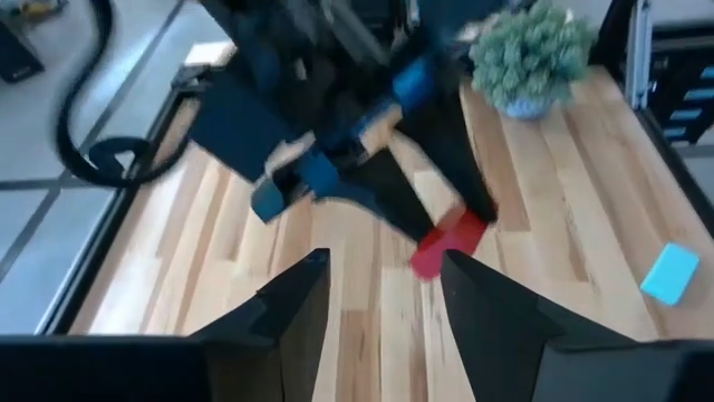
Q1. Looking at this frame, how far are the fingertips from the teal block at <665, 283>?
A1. 38.8 cm

